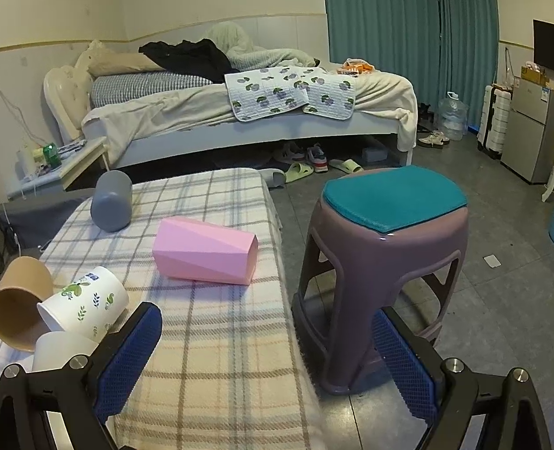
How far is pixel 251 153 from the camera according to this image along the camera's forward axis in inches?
70.56

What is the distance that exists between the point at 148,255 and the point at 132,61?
1.645 m

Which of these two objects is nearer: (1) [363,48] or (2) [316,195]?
(2) [316,195]

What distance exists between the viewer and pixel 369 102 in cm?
133.0

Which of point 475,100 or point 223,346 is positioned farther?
point 475,100

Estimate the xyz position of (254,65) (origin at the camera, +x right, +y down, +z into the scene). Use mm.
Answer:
(-136, -1028, 1533)

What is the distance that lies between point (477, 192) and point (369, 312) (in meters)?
1.502

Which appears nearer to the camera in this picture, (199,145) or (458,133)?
(199,145)

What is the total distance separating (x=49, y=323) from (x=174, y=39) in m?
2.898

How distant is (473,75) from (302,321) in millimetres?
3358

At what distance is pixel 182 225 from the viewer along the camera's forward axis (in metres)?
0.259

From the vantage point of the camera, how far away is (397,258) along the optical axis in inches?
16.08

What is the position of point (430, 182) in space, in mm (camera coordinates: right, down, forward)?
(335, -93, 522)

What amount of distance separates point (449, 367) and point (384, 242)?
358 millimetres

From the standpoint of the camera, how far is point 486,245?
39.53 inches

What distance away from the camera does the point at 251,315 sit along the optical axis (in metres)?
0.242

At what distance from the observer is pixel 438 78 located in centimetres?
268.2

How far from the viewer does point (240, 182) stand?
470mm

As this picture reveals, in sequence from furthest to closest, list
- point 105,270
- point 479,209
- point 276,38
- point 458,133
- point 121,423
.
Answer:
point 276,38 → point 458,133 → point 479,209 → point 105,270 → point 121,423

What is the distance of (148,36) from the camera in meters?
2.052

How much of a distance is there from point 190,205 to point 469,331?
906 mm

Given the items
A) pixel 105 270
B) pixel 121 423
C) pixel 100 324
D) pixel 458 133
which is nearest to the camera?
pixel 121 423

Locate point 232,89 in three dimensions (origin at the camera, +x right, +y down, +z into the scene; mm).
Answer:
(-225, -702, 1263)
